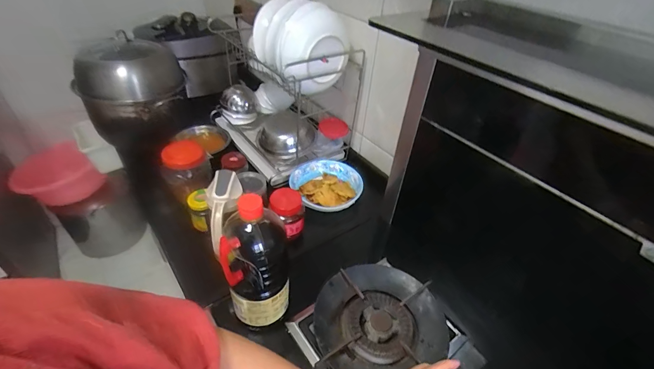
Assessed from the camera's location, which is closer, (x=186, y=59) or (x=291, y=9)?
(x=291, y=9)

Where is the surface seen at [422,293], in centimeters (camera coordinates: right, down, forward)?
(18.9, 21.6, 64.9)

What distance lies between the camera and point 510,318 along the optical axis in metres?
0.701

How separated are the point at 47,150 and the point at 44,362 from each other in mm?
1454

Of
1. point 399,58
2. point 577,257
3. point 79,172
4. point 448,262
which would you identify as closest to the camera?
point 577,257

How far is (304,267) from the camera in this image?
80.6 centimetres

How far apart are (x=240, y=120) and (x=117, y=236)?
95.8 cm

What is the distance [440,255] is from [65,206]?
158.6cm

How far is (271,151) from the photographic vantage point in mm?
962

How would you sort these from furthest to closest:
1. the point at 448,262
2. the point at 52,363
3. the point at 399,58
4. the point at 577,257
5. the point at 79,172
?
1. the point at 79,172
2. the point at 399,58
3. the point at 448,262
4. the point at 577,257
5. the point at 52,363

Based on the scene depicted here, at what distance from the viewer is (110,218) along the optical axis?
1501 mm

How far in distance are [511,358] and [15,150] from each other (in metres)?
1.763

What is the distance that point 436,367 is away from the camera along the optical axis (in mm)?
428

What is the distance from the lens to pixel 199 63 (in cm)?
117.2

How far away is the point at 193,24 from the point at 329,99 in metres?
0.560

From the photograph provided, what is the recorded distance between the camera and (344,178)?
0.945 meters

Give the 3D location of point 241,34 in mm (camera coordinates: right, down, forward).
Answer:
(-288, -505, 1097)

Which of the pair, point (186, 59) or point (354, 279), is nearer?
point (354, 279)

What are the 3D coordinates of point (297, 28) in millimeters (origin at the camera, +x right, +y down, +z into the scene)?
(-65, -349, 733)

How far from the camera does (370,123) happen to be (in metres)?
0.957

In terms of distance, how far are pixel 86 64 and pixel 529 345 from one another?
51.39 inches

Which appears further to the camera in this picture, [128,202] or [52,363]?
[128,202]

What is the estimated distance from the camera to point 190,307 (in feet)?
1.183
